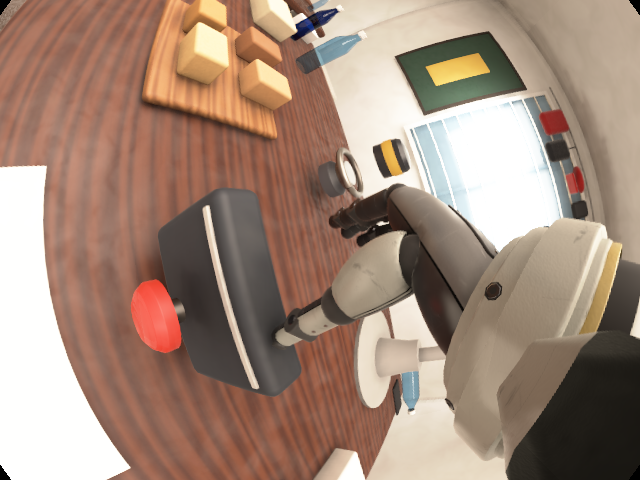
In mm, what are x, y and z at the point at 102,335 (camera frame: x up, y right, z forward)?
(-81, -185, 128)

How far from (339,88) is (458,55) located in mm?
1594

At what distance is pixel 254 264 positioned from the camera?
0.420 ft

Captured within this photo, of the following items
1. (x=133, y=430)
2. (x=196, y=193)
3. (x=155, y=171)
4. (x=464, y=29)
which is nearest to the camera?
(x=133, y=430)

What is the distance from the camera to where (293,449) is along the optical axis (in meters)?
0.265

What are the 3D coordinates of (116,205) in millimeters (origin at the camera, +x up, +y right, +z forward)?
(33, -194, 164)

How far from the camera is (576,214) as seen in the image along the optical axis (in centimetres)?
132.6

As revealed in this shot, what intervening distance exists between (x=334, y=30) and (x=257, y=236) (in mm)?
3581

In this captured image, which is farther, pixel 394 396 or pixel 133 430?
pixel 394 396

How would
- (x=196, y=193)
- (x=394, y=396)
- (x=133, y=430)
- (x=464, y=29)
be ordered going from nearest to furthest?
(x=133, y=430) → (x=196, y=193) → (x=394, y=396) → (x=464, y=29)

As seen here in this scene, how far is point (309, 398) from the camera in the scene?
0.334 m

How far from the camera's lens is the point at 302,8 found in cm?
109.6

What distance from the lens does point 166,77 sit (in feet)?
0.668

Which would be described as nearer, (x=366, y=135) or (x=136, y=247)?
(x=136, y=247)

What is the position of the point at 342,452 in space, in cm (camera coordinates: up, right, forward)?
(-41.4, 4.4, 32.6)

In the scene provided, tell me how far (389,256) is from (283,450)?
0.362m

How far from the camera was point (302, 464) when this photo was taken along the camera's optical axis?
0.871 ft

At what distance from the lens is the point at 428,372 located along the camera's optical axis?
2383 millimetres

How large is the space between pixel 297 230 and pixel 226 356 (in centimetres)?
30.8

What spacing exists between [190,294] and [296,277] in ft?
0.834

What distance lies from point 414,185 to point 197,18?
2.454 metres

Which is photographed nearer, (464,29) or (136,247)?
(136,247)

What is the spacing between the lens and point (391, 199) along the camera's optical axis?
10.2 centimetres
